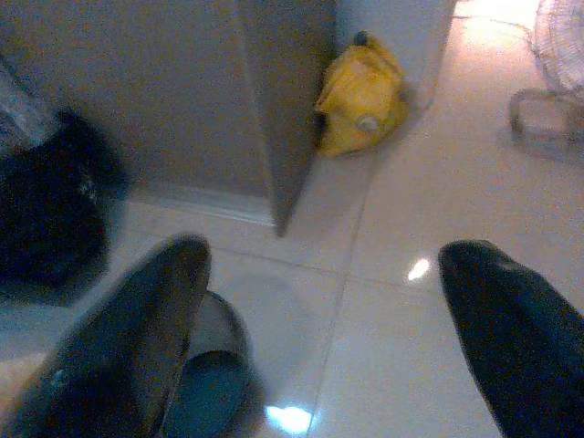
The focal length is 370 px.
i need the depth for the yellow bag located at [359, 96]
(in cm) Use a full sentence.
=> Along the camera's viewing axis, the yellow bag located at [359, 96] is 92.3 cm out.
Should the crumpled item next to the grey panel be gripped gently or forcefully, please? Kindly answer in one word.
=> Gently
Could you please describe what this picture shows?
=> A blurry view of a shiny tiled floor between two dark gripper fingers, with a crumpled yellow bag-like item beside a grey panel, a dark bundle on the left and part of a fan-like object at the top right.
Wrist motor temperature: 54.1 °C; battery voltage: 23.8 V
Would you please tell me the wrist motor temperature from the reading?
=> The wrist motor temperature is 54.1 °C.
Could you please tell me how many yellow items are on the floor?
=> Just one
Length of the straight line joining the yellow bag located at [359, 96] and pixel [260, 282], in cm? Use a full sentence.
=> The vector from the yellow bag located at [359, 96] to pixel [260, 282] has a length of 51.5 cm.
